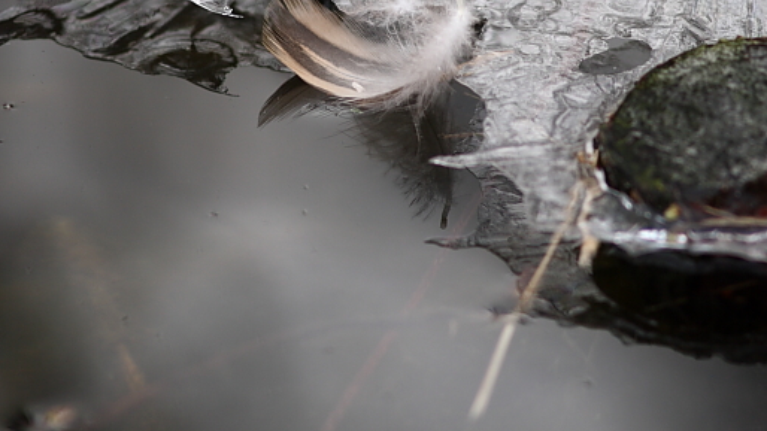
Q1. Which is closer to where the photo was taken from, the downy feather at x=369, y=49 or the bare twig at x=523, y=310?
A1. bare twig

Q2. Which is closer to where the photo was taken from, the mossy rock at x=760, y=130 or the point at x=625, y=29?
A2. mossy rock at x=760, y=130

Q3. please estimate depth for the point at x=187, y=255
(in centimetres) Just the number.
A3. 27.7

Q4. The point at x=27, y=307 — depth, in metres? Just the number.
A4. 0.268

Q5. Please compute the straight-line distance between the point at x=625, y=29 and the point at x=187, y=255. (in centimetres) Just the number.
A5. 12.2

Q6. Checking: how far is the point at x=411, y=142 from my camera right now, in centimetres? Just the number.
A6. 29.7

